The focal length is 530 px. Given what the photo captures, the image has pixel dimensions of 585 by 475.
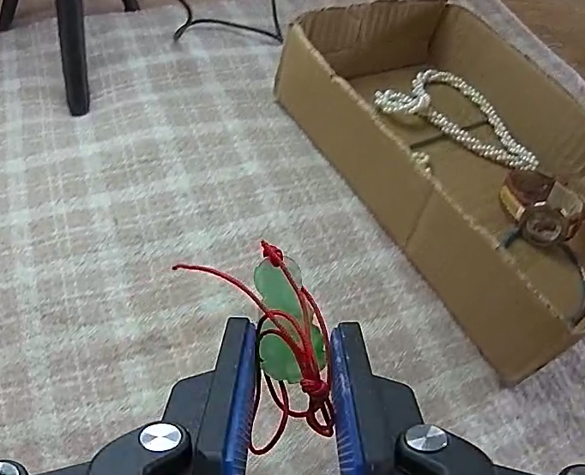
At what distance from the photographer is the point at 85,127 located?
31.7cm

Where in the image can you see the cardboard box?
(329, 64)

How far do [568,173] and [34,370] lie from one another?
37.3 centimetres

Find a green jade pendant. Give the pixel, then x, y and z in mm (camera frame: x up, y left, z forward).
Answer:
[278,299], at (-15, 3, 130)

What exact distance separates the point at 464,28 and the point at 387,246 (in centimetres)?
21.4

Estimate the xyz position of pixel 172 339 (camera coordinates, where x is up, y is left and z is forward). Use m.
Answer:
(-0.049, 0.058, 0.249)

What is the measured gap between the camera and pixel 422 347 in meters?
0.270

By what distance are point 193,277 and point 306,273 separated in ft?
0.198

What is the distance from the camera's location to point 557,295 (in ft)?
0.984

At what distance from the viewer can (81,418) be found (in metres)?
0.215

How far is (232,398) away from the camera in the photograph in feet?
0.318

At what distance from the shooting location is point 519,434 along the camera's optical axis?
9.82 inches

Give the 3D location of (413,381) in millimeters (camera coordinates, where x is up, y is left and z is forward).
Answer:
(-73, -61, 258)

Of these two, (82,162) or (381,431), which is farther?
(82,162)

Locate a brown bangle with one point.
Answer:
[541, 201]

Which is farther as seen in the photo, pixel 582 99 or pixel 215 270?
pixel 582 99

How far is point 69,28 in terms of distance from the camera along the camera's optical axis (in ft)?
1.009

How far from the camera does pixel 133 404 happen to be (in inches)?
8.87

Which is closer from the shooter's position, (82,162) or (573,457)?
(573,457)

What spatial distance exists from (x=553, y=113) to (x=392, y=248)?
0.178 metres
